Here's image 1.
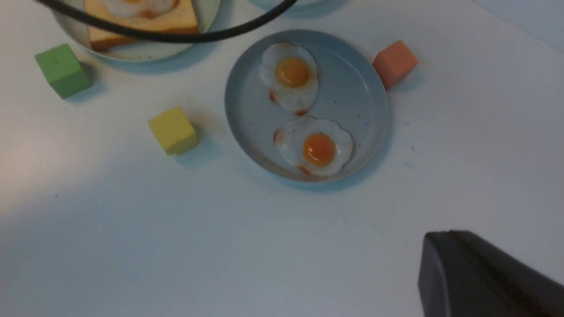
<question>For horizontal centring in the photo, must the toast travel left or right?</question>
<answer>Right</answer>
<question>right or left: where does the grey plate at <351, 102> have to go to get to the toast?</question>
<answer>Left</answer>
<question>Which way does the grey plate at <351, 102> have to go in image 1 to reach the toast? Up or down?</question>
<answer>Up</answer>
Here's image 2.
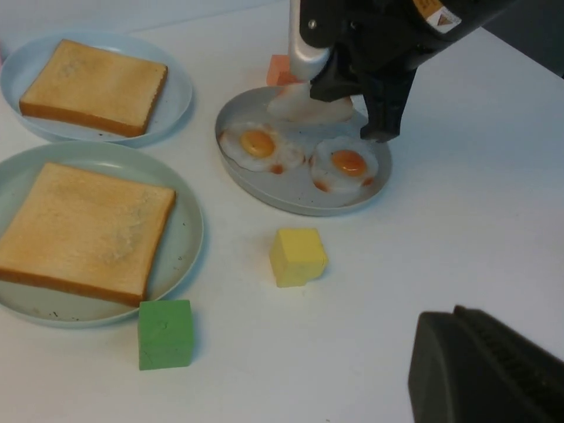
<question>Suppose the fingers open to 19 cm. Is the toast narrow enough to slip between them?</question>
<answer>Yes</answer>
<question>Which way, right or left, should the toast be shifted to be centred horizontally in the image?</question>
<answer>Right</answer>
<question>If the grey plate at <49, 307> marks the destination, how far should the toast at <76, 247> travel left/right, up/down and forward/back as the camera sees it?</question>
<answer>Left by 1.6 cm; down by 4.2 cm; back by 0.6 cm</answer>
